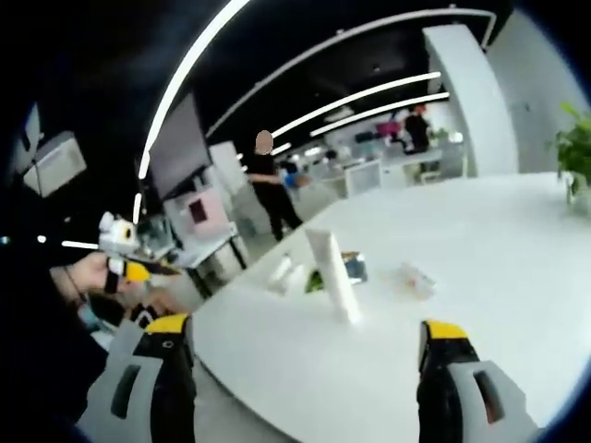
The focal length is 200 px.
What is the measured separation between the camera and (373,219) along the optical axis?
0.765m

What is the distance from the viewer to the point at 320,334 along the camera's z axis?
1.072ft

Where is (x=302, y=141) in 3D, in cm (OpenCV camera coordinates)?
(-13.2, -254.1, 516.6)

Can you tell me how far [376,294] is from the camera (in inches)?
14.61

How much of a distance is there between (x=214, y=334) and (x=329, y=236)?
39.5cm

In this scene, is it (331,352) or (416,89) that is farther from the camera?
(416,89)

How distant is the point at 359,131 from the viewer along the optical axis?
4.473 metres

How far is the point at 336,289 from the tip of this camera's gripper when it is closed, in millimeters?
186

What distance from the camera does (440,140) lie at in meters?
3.036

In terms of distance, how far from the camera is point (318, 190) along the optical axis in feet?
9.530

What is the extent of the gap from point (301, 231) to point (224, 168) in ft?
13.670

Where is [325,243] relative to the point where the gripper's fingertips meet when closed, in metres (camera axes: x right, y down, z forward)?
(0.015, -0.038, 0.153)

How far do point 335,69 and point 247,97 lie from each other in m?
1.755

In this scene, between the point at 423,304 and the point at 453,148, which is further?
the point at 453,148

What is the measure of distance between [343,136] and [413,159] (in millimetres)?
2970

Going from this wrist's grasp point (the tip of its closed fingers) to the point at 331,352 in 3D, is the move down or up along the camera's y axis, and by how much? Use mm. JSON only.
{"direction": "down", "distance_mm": 146}

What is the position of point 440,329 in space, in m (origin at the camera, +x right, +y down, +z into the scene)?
(0.072, 0.053, 0.078)

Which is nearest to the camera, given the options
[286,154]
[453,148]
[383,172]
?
[453,148]

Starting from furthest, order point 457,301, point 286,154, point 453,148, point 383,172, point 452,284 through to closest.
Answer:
point 286,154
point 383,172
point 453,148
point 452,284
point 457,301

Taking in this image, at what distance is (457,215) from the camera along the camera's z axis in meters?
0.511

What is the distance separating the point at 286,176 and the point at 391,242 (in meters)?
2.926

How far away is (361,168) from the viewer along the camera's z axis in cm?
181.3

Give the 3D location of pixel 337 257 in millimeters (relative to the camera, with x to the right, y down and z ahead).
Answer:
(45, 38, 283)

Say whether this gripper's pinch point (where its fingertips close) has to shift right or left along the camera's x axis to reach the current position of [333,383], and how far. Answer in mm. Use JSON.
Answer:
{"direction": "right", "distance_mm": 27}

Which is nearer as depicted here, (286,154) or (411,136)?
(411,136)

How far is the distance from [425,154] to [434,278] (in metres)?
2.739

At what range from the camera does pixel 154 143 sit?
0.771m
